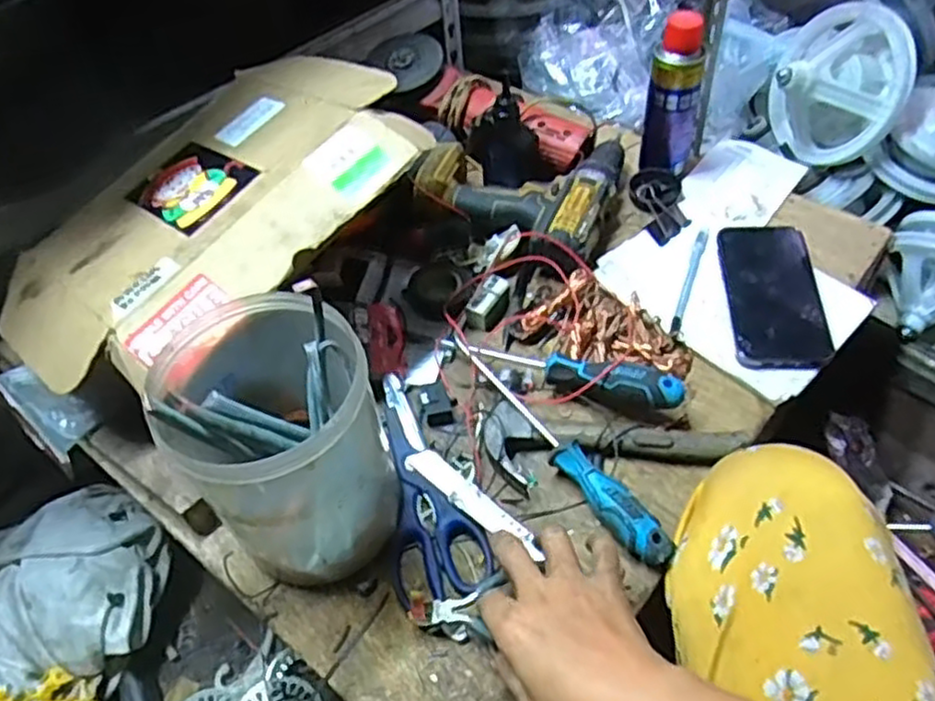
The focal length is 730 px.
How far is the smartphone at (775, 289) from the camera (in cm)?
66.7
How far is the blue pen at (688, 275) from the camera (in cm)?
69.2
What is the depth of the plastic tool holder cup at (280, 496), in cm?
51.4
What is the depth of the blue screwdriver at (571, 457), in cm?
58.8
